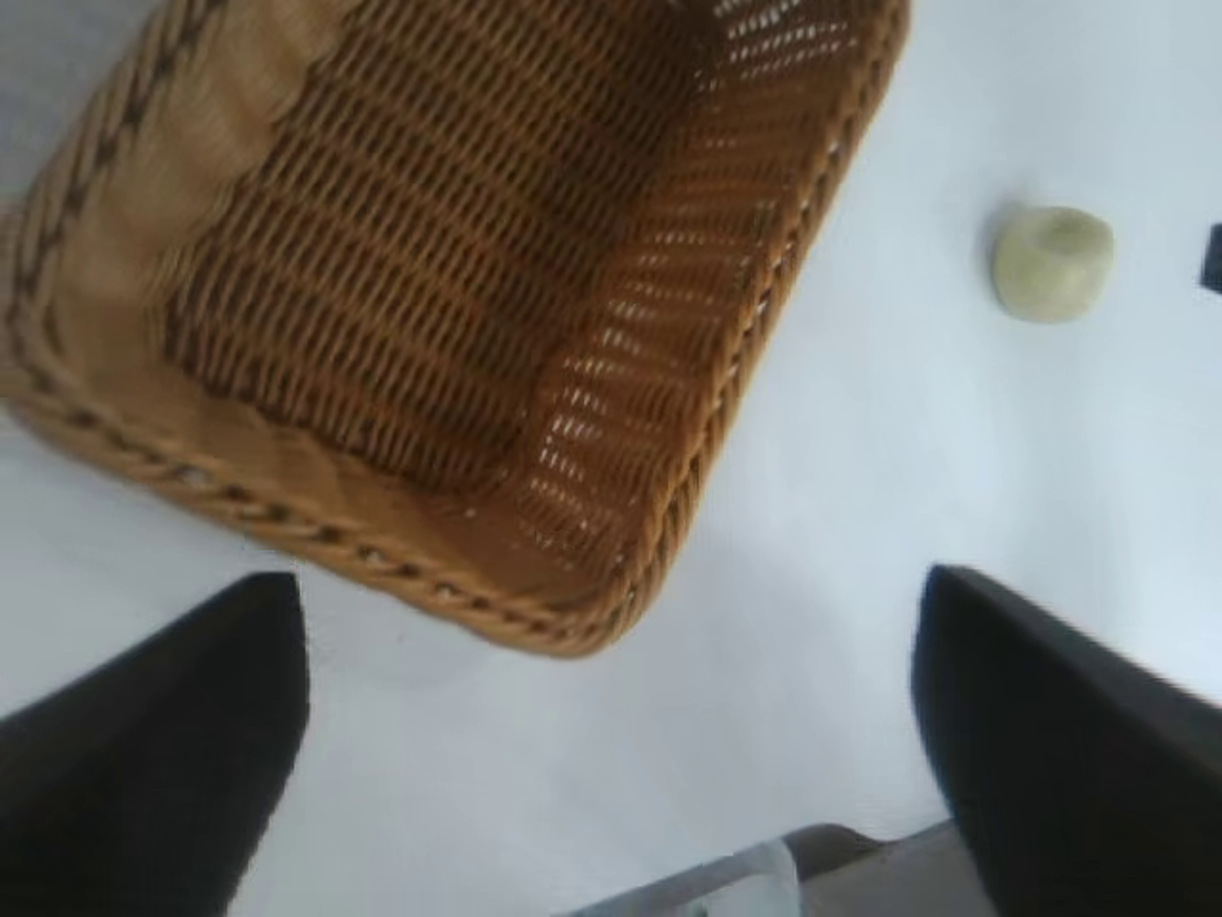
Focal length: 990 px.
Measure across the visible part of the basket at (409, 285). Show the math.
Physical size ≈ 19.3 cm
Opposite edges: (121, 63), (759, 349)
Size in the image = √((759 - 121)² + (349 - 63)²) = 699 px
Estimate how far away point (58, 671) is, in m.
0.302
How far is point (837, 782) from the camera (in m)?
0.482
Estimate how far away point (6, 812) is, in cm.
6.7
